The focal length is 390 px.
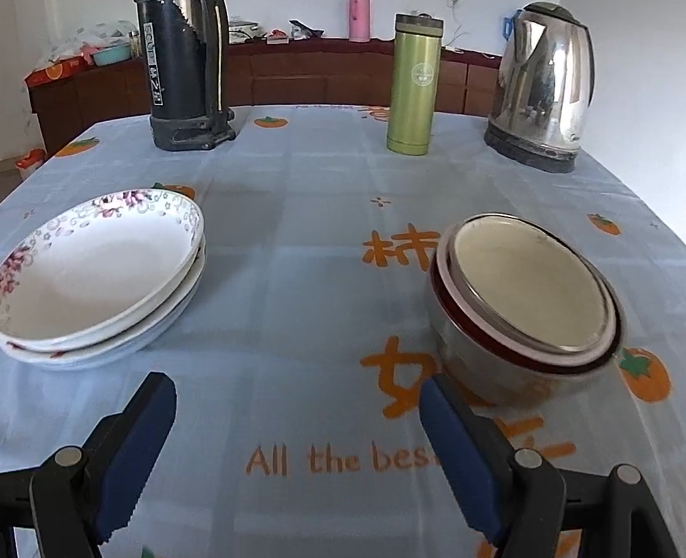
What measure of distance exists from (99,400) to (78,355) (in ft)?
0.12

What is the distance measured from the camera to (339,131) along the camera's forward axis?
1.800ft

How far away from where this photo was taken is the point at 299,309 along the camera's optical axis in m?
0.27

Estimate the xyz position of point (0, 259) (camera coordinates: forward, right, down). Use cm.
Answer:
(28.5, -35.3, -2.0)

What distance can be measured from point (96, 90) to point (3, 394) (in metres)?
2.45

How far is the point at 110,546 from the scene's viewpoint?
0.422 ft

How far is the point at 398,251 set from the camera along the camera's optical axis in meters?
0.32

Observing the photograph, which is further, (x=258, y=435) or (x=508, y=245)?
(x=508, y=245)

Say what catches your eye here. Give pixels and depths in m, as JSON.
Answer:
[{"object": "counter", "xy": [292, 194], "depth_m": 0.390}, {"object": "nested bowls", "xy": [527, 304], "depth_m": 0.204}, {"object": "black flask", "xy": [182, 37], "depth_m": 0.387}]

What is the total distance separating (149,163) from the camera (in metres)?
0.45

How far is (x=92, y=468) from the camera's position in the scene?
6.2 centimetres

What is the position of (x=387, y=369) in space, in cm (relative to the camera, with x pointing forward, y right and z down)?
(23.1, 2.8, 5.5)

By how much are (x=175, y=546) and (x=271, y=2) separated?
2619mm

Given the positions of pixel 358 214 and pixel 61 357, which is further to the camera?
pixel 358 214

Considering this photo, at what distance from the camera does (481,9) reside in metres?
1.97

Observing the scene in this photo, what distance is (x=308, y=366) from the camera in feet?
0.75

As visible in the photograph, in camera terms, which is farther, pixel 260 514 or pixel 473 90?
pixel 473 90

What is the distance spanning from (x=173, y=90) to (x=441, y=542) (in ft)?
1.77
